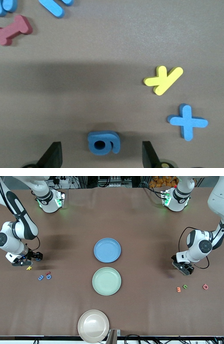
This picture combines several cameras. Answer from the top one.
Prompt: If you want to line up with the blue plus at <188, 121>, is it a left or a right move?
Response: Right

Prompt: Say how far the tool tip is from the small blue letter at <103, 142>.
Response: About 0.012 m

